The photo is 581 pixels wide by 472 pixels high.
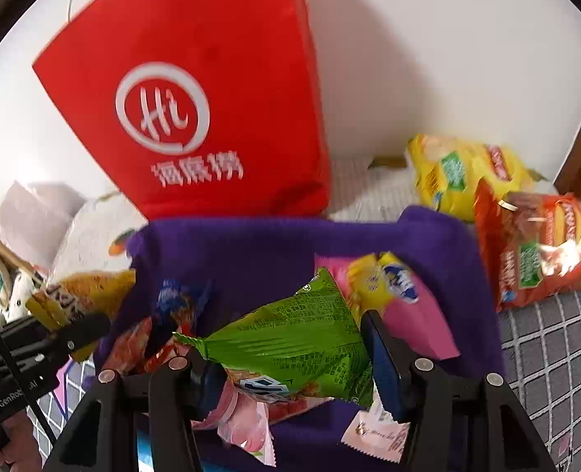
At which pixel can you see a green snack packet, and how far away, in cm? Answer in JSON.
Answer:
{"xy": [292, 344], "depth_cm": 7.8}

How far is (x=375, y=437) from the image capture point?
12.4 centimetres

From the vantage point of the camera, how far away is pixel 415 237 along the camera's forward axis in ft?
0.64

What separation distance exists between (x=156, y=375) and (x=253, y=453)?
0.11 meters

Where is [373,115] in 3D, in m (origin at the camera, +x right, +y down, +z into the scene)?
(0.098, -0.147, 0.272)

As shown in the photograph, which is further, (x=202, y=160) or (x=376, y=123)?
(x=376, y=123)

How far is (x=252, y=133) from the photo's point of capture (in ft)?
0.57

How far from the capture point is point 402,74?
22.2 cm

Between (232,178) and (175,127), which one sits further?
(232,178)

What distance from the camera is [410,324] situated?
128 millimetres

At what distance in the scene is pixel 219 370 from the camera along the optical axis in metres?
0.08

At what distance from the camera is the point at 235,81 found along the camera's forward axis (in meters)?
0.14

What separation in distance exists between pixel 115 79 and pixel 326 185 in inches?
8.05

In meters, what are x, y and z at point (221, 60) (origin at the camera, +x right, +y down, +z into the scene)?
(-0.044, -0.109, 0.126)

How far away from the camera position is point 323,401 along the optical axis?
0.522ft

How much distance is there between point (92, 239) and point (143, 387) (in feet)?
1.29

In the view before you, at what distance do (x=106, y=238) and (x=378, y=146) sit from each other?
41.9 centimetres

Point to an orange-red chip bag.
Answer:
(540, 249)

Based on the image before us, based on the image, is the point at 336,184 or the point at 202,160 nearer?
the point at 202,160

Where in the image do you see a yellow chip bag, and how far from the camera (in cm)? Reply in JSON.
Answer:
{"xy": [462, 175], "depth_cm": 20.5}
